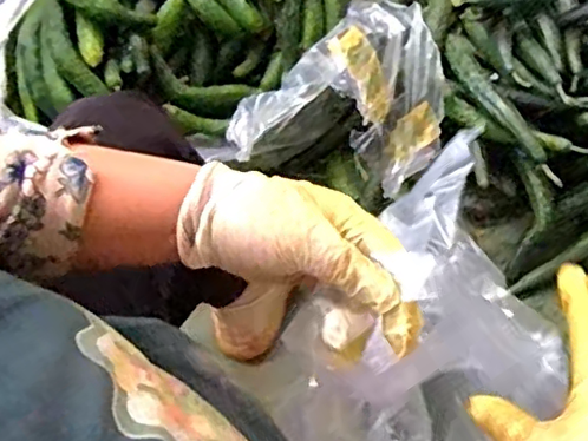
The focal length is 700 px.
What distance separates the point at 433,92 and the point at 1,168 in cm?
65.7

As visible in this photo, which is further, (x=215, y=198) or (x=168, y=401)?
(x=215, y=198)

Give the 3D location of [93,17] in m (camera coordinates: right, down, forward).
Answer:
(-0.248, -0.259, 0.920)

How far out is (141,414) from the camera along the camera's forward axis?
318 mm

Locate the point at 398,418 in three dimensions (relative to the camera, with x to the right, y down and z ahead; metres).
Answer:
(0.102, 0.188, 0.675)

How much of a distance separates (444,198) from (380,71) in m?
0.41

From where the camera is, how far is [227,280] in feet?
2.83

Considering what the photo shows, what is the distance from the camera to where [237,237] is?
0.39 m

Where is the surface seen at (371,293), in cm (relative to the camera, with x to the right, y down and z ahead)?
(4.2, 3.8, 37.5)

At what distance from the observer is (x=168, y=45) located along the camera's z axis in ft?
3.26

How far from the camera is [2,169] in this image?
396 mm

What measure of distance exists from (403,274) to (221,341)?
57.9 centimetres

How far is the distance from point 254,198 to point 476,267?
27.0cm

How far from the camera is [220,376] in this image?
0.51 meters

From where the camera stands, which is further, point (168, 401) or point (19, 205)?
point (19, 205)

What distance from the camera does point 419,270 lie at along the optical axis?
1.263 ft

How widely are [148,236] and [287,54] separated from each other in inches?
23.75

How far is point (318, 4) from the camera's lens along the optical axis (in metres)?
0.96

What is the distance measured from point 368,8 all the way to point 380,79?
10.6 cm

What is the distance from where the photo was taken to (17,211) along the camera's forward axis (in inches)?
15.57
